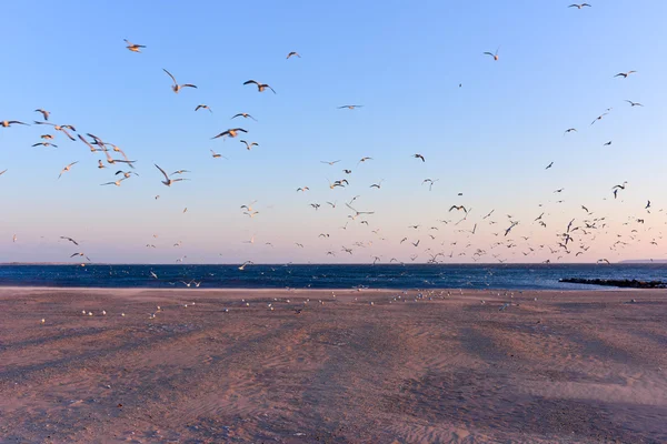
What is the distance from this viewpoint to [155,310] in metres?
28.2

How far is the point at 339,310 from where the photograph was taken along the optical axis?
95.5ft

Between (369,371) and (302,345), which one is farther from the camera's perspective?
(302,345)

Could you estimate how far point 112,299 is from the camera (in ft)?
120

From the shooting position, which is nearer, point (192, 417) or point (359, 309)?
point (192, 417)

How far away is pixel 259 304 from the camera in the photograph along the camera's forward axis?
32031mm

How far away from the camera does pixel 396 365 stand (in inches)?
584

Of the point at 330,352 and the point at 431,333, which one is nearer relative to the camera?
the point at 330,352

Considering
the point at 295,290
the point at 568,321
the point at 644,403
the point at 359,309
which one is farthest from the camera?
the point at 295,290

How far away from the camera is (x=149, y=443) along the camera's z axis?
8.84m

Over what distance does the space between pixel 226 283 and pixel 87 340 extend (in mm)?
49168

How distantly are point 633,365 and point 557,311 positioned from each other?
48.4 ft

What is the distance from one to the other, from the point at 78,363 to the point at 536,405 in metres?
12.5

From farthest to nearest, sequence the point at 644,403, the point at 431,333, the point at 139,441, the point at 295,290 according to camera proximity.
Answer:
1. the point at 295,290
2. the point at 431,333
3. the point at 644,403
4. the point at 139,441

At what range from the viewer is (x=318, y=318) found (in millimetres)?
24875

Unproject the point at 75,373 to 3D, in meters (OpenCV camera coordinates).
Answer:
(-7.02, 4.12, 13.44)

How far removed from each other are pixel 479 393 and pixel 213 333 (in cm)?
1152

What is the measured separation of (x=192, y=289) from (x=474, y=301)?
29.2 m

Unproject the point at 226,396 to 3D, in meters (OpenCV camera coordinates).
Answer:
(-2.53, 4.13, 11.66)

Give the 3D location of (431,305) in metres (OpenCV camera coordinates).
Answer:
(6.32, 5.39, 31.77)

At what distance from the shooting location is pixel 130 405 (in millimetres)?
10914

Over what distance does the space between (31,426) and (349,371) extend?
777cm

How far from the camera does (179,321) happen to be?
23.4 metres
